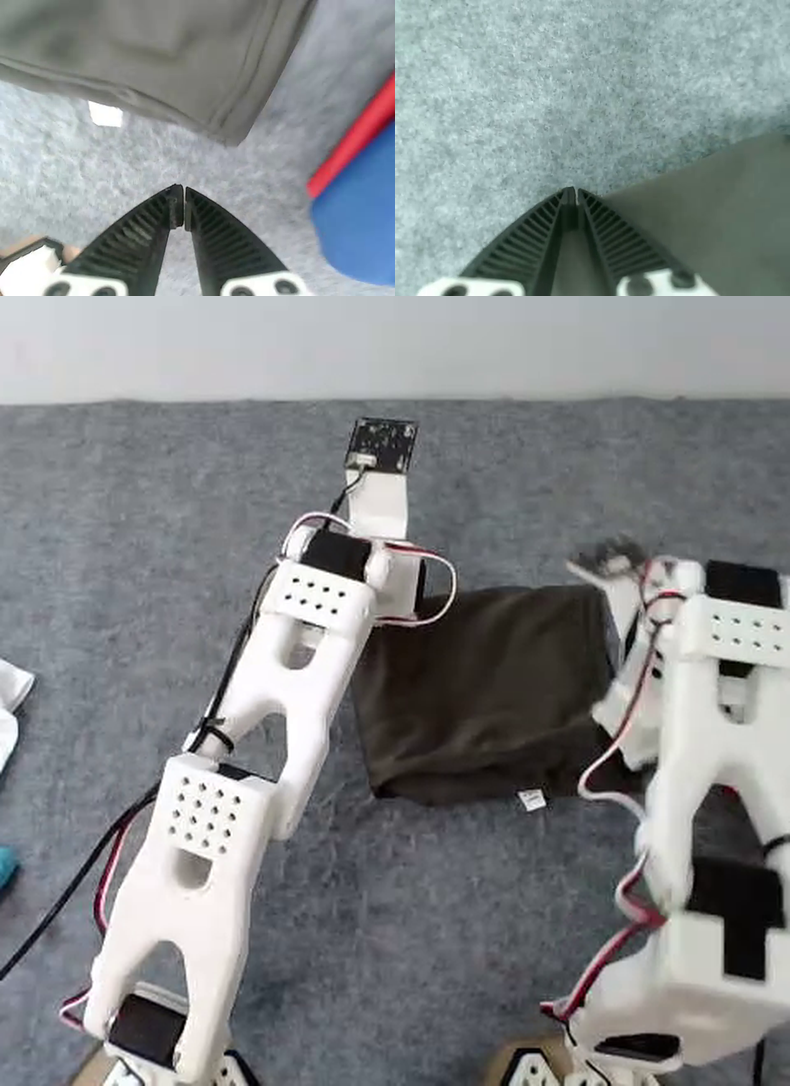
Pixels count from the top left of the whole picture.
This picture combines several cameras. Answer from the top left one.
| the small white tag seen at (106, 113) depth estimate (inches) | 6.7 |
| the blue shirt seen at (364, 222) z distance from camera (inches) | 5.2 |
| range to the spot at (341, 95) (inches) | 6.1 |
| the spot at (89, 215) range from camera (inches) | 8.5 |
